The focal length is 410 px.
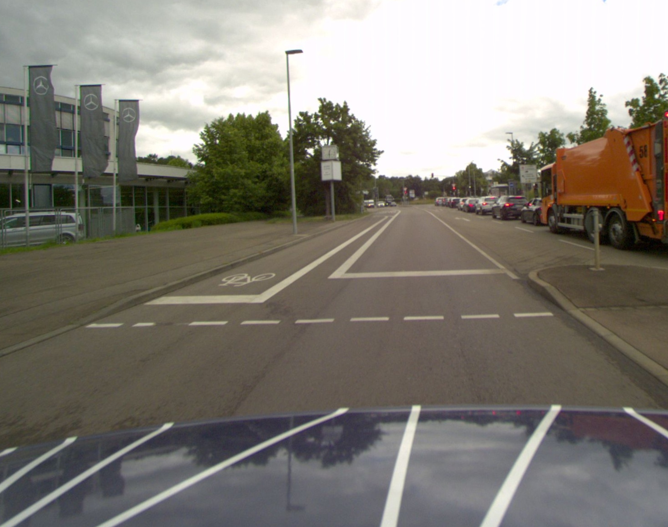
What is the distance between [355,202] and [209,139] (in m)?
13.9

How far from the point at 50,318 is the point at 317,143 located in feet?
90.6

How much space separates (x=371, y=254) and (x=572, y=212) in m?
7.63

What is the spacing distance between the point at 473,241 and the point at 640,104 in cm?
1026

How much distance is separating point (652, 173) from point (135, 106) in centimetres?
2490

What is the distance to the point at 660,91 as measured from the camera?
45.8ft

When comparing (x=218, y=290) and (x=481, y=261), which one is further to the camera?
(x=481, y=261)

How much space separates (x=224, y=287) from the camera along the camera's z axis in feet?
29.7

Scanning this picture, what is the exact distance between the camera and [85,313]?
7271mm

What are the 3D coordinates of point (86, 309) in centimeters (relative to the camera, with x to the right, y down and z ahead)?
(-370, 63, 754)

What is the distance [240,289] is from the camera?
29.1ft

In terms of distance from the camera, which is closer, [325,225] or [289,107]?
[289,107]

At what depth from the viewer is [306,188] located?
130 ft

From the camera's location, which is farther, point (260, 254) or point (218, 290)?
point (260, 254)

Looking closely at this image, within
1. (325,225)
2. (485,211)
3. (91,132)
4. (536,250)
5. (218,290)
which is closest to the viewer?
(218,290)

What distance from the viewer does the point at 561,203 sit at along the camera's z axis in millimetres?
13965

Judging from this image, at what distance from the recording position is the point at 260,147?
43.8 m

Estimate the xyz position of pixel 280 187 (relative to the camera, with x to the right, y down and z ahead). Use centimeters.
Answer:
(-503, -784, 4322)

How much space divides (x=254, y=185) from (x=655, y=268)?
33.8 metres

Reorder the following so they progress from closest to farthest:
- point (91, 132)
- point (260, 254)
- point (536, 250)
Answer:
1. point (536, 250)
2. point (260, 254)
3. point (91, 132)

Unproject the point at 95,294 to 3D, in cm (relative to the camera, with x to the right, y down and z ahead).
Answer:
(-416, 47, 870)

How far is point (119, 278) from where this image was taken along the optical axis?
10455 mm

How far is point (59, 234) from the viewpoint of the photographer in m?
21.1
